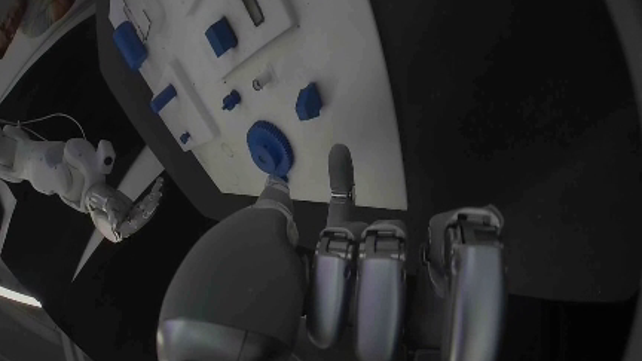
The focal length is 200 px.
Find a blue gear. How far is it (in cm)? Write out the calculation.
Location: (268, 146)
Opposite edges: (250, 128), (289, 168)
Size in pixels = √((289 − 250)² + (168 − 128)²) = 56 px
Real size ≈ 5.8 cm
Depth = focal length × real size ÷ size in pixels = 200 × 5.8 ÷ 56 = 20.7 cm
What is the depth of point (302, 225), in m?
0.328
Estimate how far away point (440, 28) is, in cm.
8.6
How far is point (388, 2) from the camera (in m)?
0.093
